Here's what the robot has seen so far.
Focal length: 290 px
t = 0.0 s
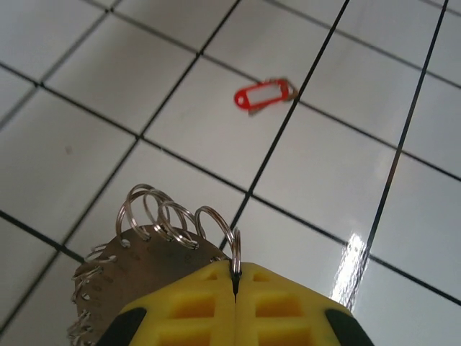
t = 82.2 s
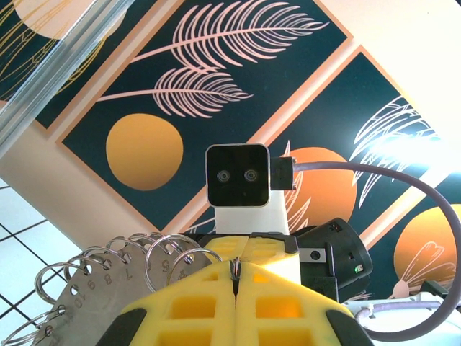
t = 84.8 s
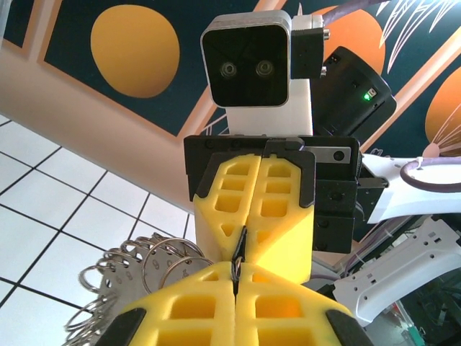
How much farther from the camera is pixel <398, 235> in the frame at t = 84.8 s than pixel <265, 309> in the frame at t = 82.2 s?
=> 671 millimeters
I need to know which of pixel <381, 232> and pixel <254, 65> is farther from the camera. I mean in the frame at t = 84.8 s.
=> pixel <381, 232>
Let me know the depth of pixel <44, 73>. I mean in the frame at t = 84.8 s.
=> 590 millimeters
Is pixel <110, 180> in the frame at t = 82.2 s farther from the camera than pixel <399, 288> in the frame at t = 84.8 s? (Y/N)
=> Y
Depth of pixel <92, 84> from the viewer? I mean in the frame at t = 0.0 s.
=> 245 millimeters
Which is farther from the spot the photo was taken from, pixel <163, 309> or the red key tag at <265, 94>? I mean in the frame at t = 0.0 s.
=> the red key tag at <265, 94>
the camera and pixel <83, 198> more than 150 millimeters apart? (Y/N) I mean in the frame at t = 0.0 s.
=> Y
